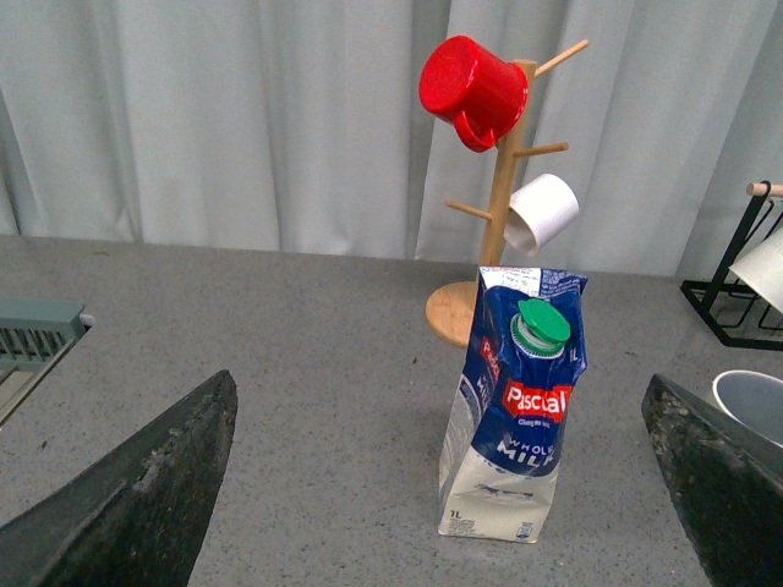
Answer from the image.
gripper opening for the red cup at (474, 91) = 0.09 meters
